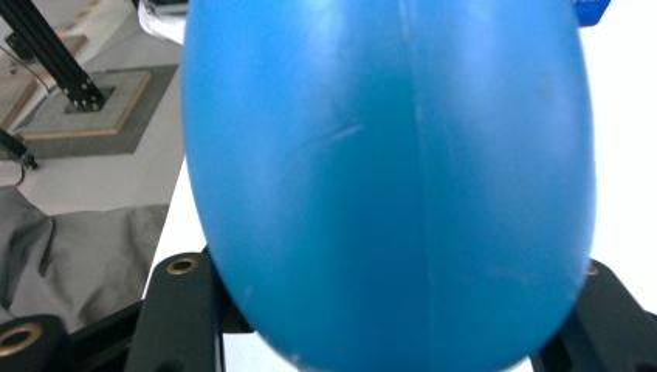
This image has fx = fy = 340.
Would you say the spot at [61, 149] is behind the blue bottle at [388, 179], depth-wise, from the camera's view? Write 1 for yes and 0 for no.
1
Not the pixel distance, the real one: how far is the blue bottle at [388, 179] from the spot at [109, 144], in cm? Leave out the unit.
154.4
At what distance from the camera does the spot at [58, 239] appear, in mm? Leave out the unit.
331
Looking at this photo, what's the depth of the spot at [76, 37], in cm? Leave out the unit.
187.8
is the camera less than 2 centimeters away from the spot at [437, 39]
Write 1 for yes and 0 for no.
0
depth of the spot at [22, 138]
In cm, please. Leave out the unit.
136.0
